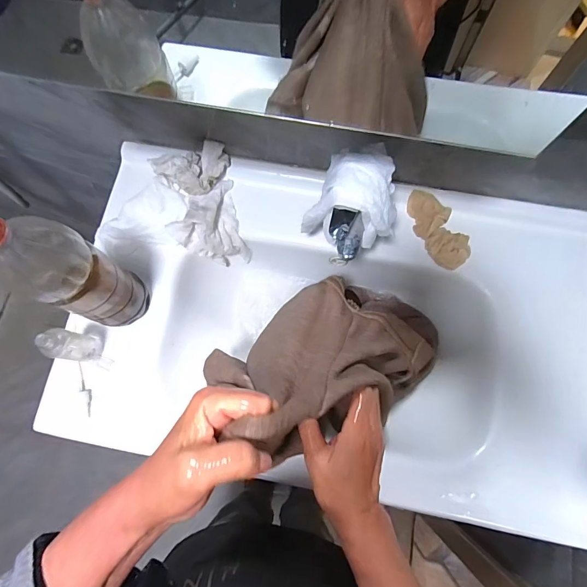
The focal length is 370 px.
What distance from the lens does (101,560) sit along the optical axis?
0.250 m

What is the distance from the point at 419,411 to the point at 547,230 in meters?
0.365

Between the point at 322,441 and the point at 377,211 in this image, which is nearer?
the point at 322,441

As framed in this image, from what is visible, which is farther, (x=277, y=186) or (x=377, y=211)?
(x=277, y=186)

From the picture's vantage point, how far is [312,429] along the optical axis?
1.180 feet

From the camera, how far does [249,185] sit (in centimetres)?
64.4

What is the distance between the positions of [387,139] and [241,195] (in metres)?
0.261

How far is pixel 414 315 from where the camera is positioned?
641 millimetres

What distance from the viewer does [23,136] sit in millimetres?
699

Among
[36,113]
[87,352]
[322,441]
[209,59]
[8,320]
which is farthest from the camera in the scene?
[8,320]

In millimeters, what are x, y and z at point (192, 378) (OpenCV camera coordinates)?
(-170, 143, 627)

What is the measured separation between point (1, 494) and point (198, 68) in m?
1.626

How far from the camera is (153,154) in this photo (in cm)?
63.3

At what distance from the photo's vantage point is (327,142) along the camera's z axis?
21.68 inches

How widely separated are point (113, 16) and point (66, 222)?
736 millimetres

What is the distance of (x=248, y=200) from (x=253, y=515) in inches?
31.34

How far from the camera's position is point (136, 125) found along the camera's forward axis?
1.955ft

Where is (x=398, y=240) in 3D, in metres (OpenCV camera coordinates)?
(0.168, -0.086, 0.600)

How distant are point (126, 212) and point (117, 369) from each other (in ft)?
0.827

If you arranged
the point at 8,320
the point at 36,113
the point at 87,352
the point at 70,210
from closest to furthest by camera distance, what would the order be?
1. the point at 87,352
2. the point at 36,113
3. the point at 70,210
4. the point at 8,320

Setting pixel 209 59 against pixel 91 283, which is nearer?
pixel 91 283

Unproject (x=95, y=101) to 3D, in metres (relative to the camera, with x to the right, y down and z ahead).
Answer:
(-0.293, -0.283, 0.552)

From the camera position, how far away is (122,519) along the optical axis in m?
0.247
